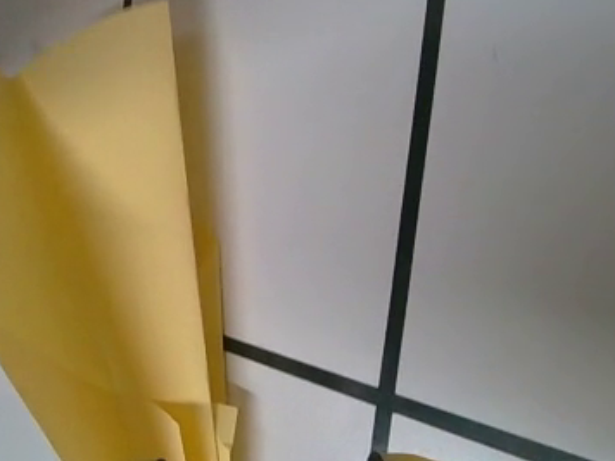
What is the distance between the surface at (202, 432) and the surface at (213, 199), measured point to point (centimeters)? Close to 5.9 centimeters.
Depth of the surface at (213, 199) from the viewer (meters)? Somewhere near 0.174 meters.
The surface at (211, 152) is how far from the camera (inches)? 6.9 inches from the camera.
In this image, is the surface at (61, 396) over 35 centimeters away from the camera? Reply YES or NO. NO
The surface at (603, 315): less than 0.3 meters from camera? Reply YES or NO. YES
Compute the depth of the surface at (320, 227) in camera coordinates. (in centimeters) Around 15.3 centimeters.
